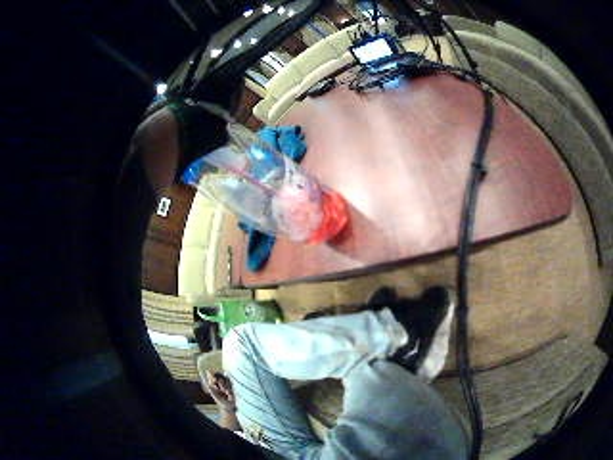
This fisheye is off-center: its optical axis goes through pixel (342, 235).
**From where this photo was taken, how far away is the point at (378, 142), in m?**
0.167 meters.

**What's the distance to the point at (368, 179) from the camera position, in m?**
0.165 meters.

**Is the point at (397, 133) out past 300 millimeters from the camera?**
Nope.

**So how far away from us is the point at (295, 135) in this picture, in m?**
0.267 meters.

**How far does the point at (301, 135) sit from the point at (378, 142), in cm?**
20.7 centimeters.

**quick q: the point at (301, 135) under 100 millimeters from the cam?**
Nope.

